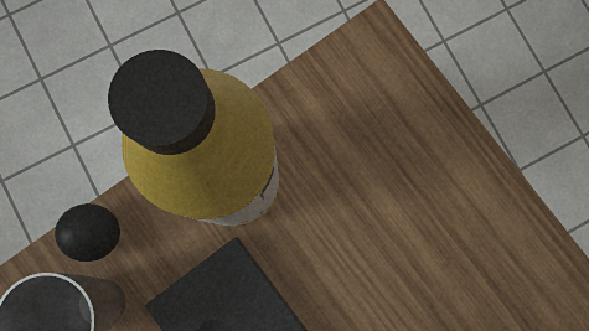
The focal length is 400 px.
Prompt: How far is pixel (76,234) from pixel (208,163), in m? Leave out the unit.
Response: 0.155

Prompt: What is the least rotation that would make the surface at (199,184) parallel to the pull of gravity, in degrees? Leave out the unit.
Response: 30

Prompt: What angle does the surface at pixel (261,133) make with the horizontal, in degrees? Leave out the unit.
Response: 60

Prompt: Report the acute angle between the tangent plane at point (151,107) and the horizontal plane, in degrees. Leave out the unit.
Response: 0

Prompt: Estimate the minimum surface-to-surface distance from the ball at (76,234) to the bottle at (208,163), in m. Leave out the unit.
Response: 0.051

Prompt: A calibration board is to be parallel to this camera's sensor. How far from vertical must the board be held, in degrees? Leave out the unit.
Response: 79

